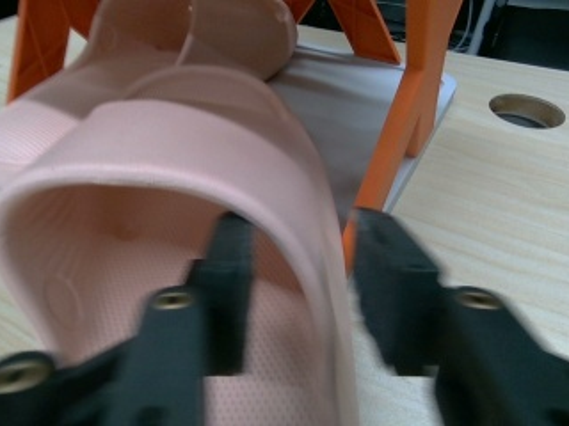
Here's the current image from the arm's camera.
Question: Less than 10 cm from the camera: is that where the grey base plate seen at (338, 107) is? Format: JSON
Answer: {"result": false}

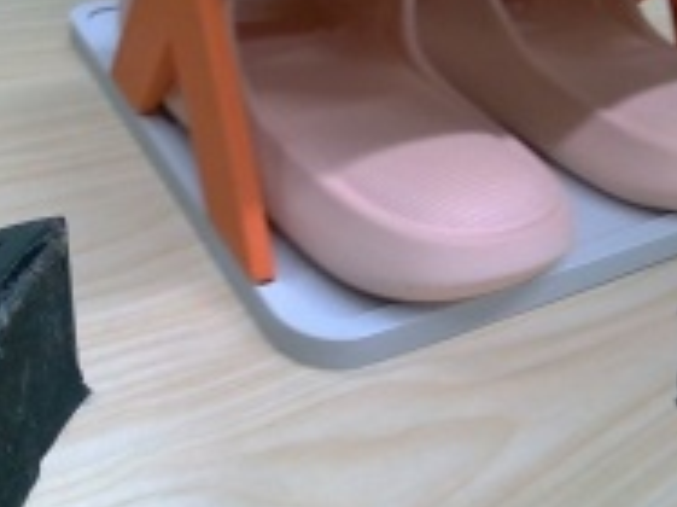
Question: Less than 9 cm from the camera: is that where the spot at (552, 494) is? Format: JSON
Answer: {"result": false}

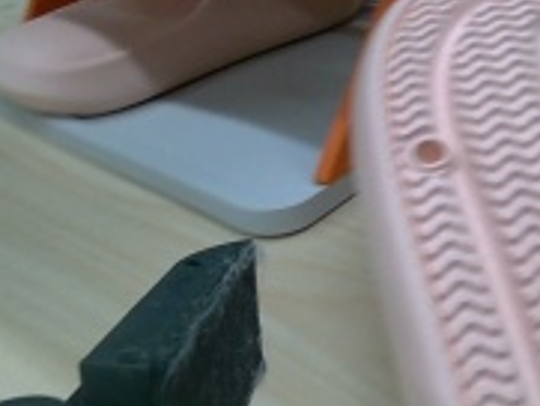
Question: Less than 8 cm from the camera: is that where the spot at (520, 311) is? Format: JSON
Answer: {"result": false}

